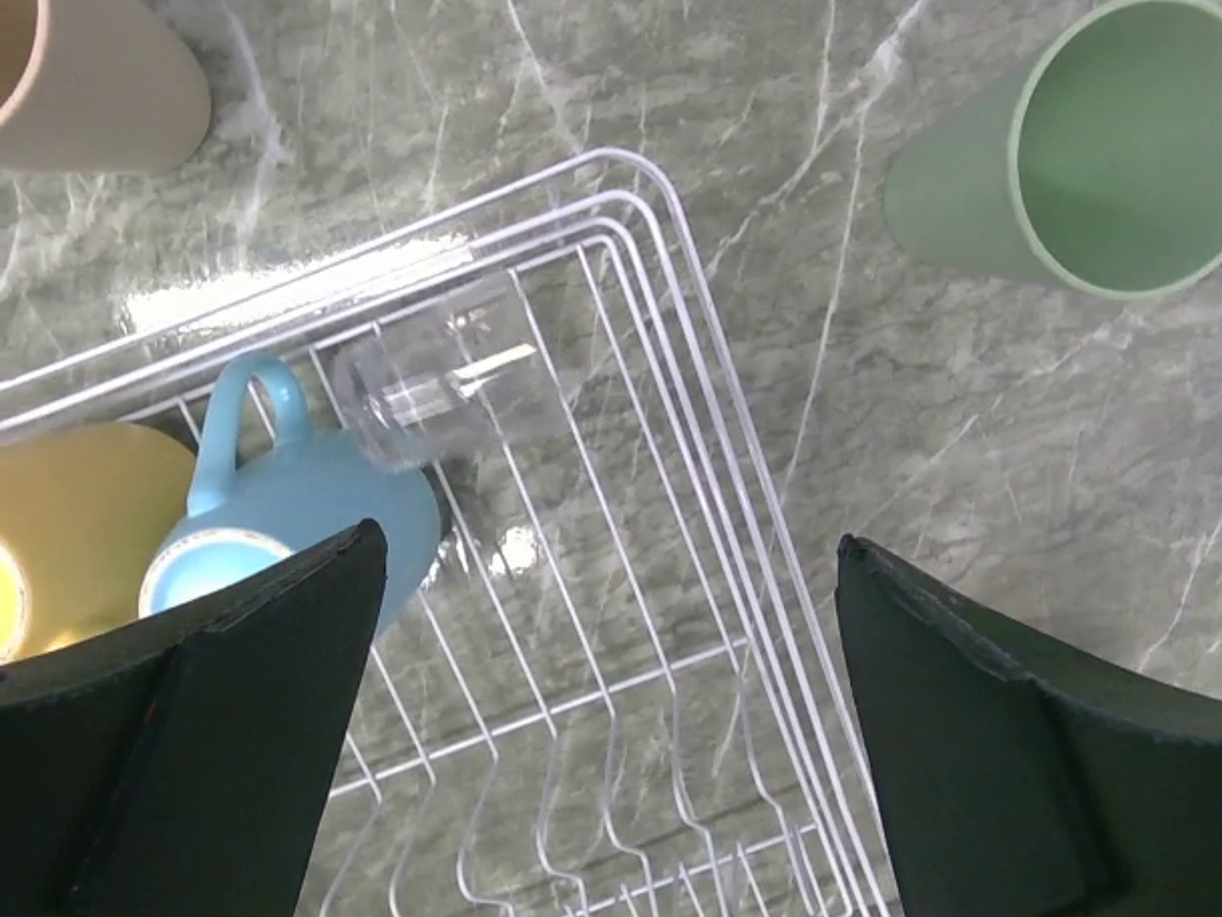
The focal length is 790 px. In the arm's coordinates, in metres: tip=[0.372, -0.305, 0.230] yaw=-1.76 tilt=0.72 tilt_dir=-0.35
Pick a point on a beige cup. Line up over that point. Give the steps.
Beige cup: pixel (105, 93)
Spot straight below the gripper: (568, 411)
Error right in the picture ~ -0.143 m
Error up in the picture ~ 0.109 m
Picture right, in the arm's axes = (cos(yaw), sin(yaw)) = (cos(-1.76), sin(-1.76)) = (-0.188, -0.982)
Picture up, in the arm's axes = (-sin(yaw), cos(yaw)) = (0.982, -0.188)
Move = error right * picture right + error up * picture up = -0.143 * (-0.188, -0.982) + 0.109 * (0.982, -0.188) = (0.134, 0.120) m
New position = tip + move = (0.372, -0.305) + (0.134, 0.120) = (0.506, -0.185) m
Distance to move = sqrt(0.134**2 + 0.120**2) = 0.180 m
Already lined up (within 0.02 m)? 0.180 >= 0.02, so no
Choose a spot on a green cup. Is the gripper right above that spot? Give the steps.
Green cup: pixel (1110, 169)
Spot straight below the gripper: (568, 411)
Error right in the picture ~ 0.198 m
Error up in the picture ~ 0.099 m
Picture right, in the arm's axes = (cos(yaw), sin(yaw)) = (cos(-1.76), sin(-1.76)) = (-0.188, -0.982)
Picture up, in the arm's axes = (-sin(yaw), cos(yaw)) = (0.982, -0.188)
Move = error right * picture right + error up * picture up = 0.198 * (-0.188, -0.982) + 0.099 * (0.982, -0.188) = (0.060, -0.213) m
New position = tip + move = (0.372, -0.305) + (0.060, -0.213) = (0.432, -0.518) m
Distance to move = sqrt(0.060**2 + (-0.213)**2) = 0.221 m
Lined up (within 0.02 m)? 0.221 >= 0.02, so no
